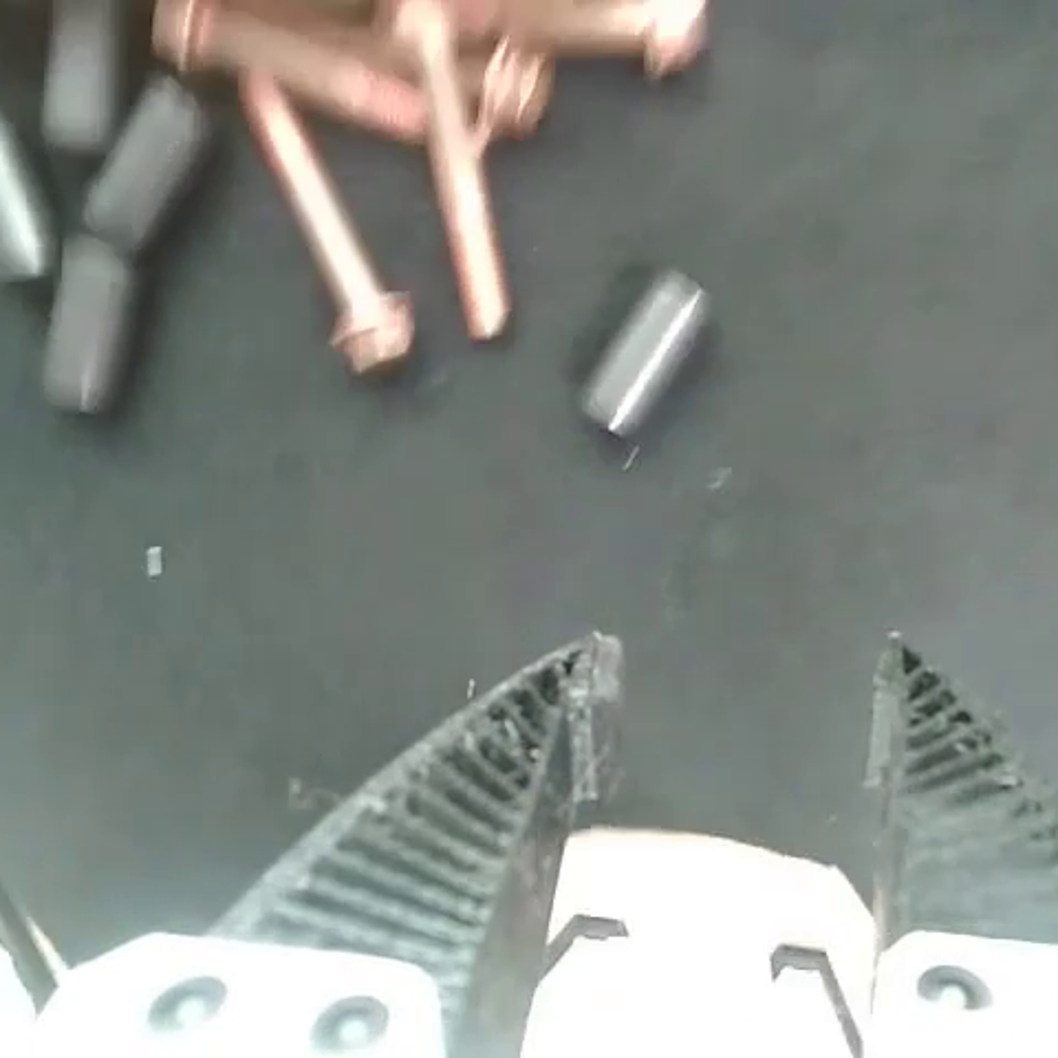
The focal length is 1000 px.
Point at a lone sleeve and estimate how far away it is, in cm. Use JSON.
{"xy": [642, 347], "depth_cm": 23.0}
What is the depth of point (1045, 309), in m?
0.24
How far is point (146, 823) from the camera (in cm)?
26.6
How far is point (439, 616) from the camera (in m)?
0.26
